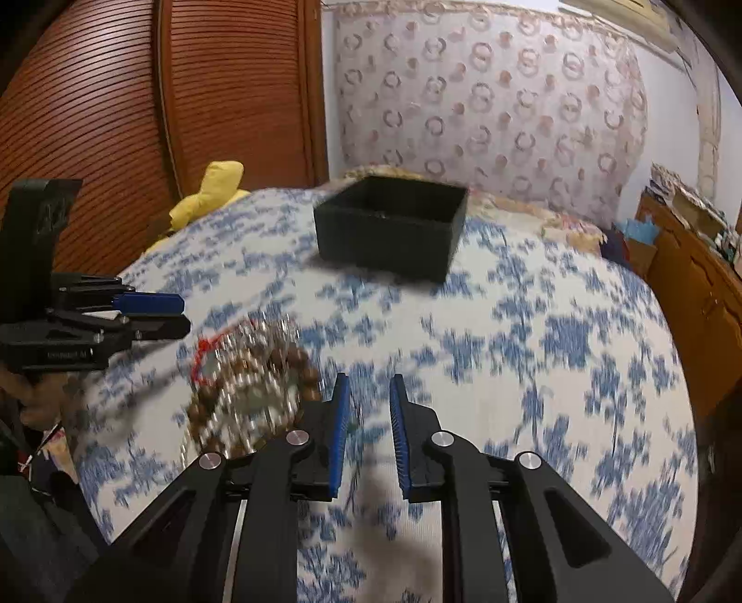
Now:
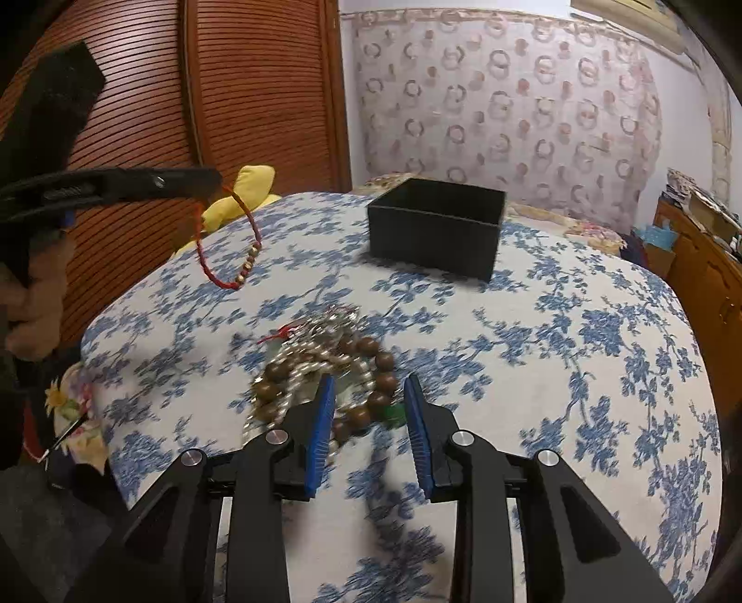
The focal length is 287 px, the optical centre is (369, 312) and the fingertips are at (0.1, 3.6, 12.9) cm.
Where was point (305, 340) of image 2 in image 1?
[241, 352]
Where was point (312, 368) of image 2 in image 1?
[247, 381]
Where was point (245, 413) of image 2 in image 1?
[184, 426]
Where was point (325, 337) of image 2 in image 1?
[258, 349]
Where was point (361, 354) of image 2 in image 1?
[289, 368]
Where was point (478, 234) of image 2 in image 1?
[430, 236]
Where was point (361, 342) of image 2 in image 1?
[290, 355]
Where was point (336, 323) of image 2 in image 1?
[269, 334]
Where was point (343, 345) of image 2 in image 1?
[275, 358]
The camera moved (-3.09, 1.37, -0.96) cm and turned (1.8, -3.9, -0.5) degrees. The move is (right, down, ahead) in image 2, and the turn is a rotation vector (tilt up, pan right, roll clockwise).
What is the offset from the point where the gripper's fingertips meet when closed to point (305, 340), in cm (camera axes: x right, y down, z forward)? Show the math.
In image 1: (241, 352)
Lens distortion: too large to triangulate
Estimated depth ≈ 18.2 cm
Right of the camera = (x − centre x) × depth / focal length = (305 − 369) × 18.2 / 287 = -4.1 cm
Down from the camera = (y − centre y) × depth / focal length = (340 − 312) × 18.2 / 287 = 1.8 cm
Offset = (right, down, depth) − fingertips = (-4.1, 1.8, 18.2) − (0.1, 3.6, 12.9) = (-4.2, -1.8, 5.3) cm
Is that point where the fingertips would close? no
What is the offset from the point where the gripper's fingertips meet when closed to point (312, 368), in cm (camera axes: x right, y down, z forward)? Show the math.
In image 1: (247, 381)
Lens distortion: too large to triangulate
Estimated depth ≈ 16.5 cm
Right of the camera = (x − centre x) × depth / focal length = (312 − 369) × 16.5 / 287 = -3.3 cm
Down from the camera = (y − centre y) × depth / focal length = (368 − 312) × 16.5 / 287 = 3.2 cm
Offset = (right, down, depth) − fingertips = (-3.3, 3.2, 16.5) − (0.1, 3.6, 12.9) = (-3.4, -0.4, 3.6) cm
Is that point where the fingertips would close? no
